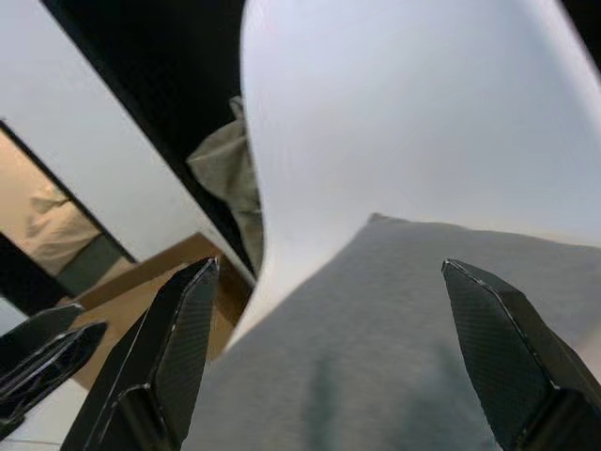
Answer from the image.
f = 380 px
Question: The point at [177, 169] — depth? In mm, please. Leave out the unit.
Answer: 856

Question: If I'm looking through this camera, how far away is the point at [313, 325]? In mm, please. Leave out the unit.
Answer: 380

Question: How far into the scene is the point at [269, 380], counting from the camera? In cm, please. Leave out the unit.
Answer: 34.6

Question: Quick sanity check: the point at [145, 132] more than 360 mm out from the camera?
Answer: Yes.

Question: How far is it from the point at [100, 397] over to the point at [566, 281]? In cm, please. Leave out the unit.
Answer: 32.5

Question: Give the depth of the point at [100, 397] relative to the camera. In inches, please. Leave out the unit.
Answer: 2.6

